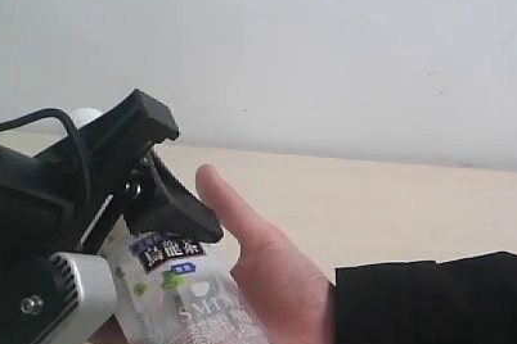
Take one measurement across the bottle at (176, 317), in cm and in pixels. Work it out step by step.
Physical span ≈ 5.0 cm
Edges: (130, 342), (237, 286)
Span in pixels = √((237 − 130)² + (342 − 286)²) = 121 px
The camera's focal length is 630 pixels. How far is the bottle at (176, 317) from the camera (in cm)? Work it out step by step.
Depth = focal length × physical span / span in pixels = 630 × 5.0 / 121 = 26.0 cm
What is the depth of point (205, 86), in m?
0.67
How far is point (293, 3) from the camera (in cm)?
62.0
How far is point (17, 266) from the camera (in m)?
0.22
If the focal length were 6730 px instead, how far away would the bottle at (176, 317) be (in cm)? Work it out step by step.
Depth = focal length × physical span / span in pixels = 6730 × 5.0 / 121 = 278.1 cm
